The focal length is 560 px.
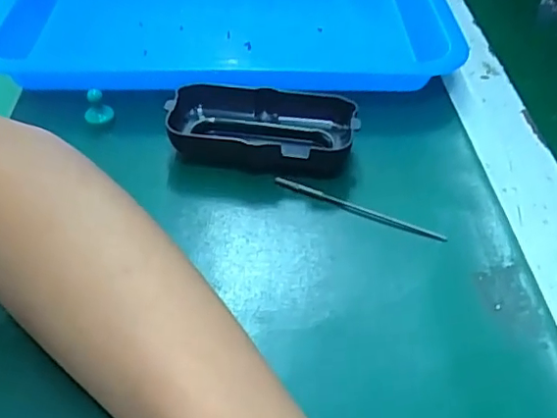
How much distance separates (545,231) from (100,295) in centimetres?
23.5

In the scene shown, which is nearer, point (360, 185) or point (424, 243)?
point (424, 243)

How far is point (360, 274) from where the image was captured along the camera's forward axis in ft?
0.93

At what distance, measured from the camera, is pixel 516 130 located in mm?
369

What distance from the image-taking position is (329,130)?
1.159ft

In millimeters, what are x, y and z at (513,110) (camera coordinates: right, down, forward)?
(157, -66, 384)

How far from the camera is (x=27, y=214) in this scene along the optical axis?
0.738ft

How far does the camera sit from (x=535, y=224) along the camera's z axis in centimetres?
31.3

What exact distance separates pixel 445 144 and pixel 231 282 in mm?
168

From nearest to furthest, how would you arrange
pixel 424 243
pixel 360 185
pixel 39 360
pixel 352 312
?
pixel 39 360, pixel 352 312, pixel 424 243, pixel 360 185

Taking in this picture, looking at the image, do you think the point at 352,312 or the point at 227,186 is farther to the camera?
the point at 227,186

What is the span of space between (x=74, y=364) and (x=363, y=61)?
56.5cm

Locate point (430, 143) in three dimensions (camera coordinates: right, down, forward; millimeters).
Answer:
(96, -41, 360)

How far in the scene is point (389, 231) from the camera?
0.990 feet

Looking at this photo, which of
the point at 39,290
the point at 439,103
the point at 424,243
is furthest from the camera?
the point at 439,103

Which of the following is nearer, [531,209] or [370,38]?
[531,209]

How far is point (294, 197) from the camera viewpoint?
320 millimetres

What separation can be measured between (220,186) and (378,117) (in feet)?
0.41

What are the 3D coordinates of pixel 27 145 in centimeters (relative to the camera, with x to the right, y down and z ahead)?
(-11.3, -2.8, 24.8)

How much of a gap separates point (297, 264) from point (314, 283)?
1.3 cm

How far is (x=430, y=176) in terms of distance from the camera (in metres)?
0.34

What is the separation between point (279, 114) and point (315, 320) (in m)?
0.14

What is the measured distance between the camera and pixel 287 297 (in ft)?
0.89
